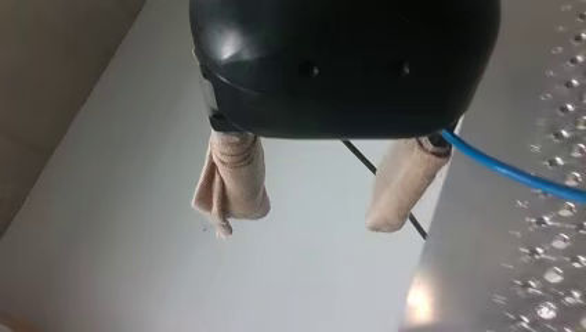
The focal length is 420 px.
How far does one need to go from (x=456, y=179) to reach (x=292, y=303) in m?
0.889

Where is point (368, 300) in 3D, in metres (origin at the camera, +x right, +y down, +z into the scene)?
(0.172, 0.297, 1.025)

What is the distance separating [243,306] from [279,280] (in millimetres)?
120

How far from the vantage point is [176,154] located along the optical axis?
59.61 inches

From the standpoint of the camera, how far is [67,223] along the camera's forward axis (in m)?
1.617

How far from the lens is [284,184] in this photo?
4.315 feet

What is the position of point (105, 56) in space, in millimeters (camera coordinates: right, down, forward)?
(-953, -610, 2091)

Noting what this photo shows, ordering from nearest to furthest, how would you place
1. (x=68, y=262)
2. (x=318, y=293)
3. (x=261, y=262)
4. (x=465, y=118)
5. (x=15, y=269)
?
1. (x=465, y=118)
2. (x=318, y=293)
3. (x=261, y=262)
4. (x=68, y=262)
5. (x=15, y=269)

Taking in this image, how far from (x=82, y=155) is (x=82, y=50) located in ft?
1.786

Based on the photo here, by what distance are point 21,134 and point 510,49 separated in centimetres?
200.5

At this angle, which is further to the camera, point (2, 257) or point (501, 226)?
point (2, 257)

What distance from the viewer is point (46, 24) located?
72.59 inches

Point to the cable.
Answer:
(510, 173)

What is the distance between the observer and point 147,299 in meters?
1.248

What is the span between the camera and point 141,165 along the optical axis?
1.577m

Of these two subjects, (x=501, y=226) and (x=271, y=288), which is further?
(x=271, y=288)

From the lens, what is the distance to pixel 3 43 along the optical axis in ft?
5.610

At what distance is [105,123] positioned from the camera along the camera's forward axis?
6.081ft
